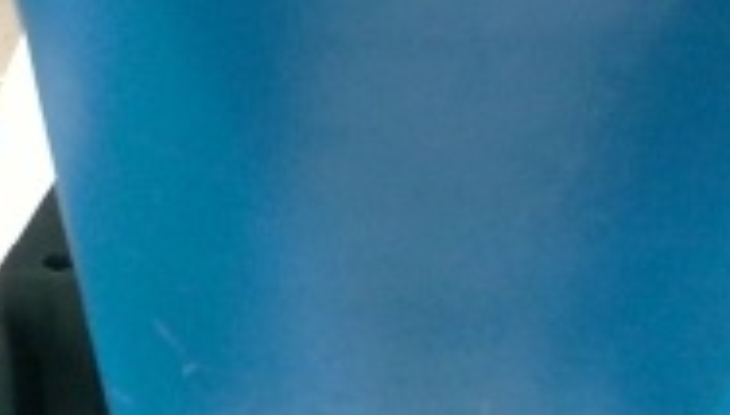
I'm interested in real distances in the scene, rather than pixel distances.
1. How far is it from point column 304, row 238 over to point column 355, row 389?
1.5 cm
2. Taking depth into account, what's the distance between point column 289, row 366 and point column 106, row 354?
1.8 cm
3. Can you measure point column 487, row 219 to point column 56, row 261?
5.4 cm
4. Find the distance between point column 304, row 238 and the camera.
5.2 cm
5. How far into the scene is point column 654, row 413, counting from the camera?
6.8 cm
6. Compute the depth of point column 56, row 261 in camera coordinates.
8.7 cm
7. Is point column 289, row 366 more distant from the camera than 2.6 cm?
Yes
